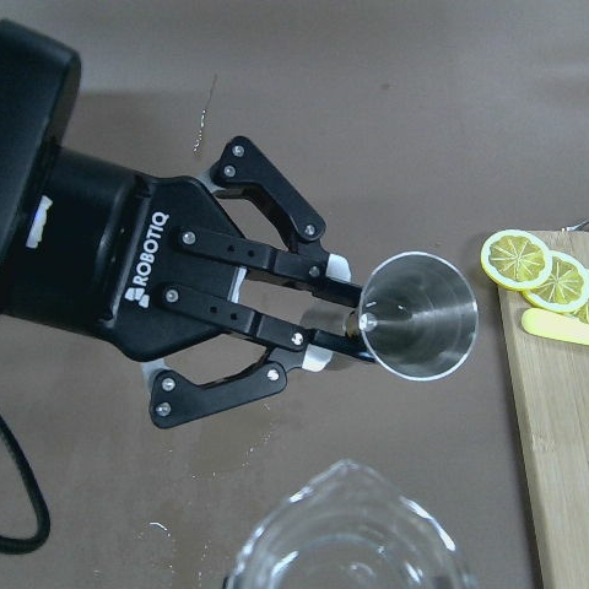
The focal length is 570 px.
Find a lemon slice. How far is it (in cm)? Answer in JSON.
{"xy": [514, 258], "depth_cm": 48.5}
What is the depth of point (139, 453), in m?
0.44
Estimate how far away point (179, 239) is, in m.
0.24
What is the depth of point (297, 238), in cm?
26.1
